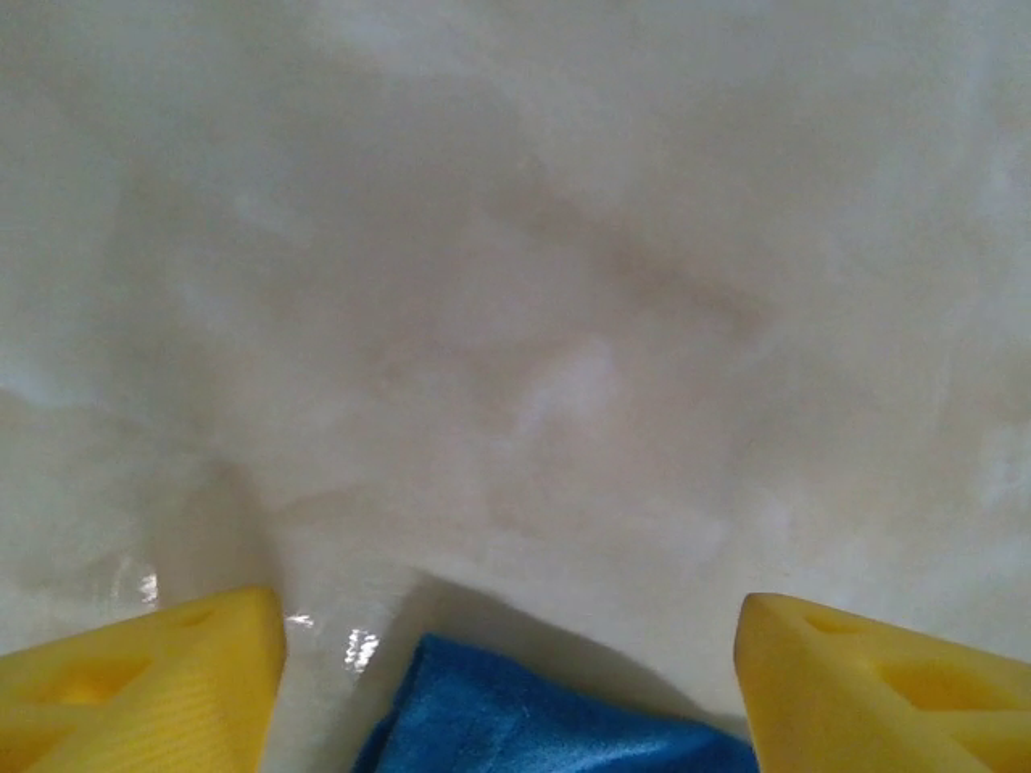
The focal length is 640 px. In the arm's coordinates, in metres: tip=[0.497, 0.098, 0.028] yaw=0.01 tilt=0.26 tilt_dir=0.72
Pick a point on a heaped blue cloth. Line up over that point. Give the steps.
Heaped blue cloth: pixel (474, 712)
Going straight down, the gripper lands at: (498, 584)
Gap right in the picture ~ -0.005 m
Gap up in the picture ~ -0.016 m
Picture right, in the arm's axes = (cos(yaw), sin(yaw)) = (cos(0.01), sin(0.01)) = (1.000, 0.010)
Picture up, in the arm's axes = (-sin(yaw), cos(yaw)) = (-0.010, 1.000)
Move = gap right * picture right + gap up * picture up = -0.005 * (1.000, 0.010) + (-0.016) * (-0.010, 1.000) = (-0.005, -0.016) m
Target = tip + move = (0.497, 0.098) + (-0.005, -0.016) = (0.492, 0.082) m
Length of the move = sqrt((-0.005)**2 + (-0.016)**2) = 0.017 m
Already lined up (within 0.02 m)? 0.017 < 0.02, so yes
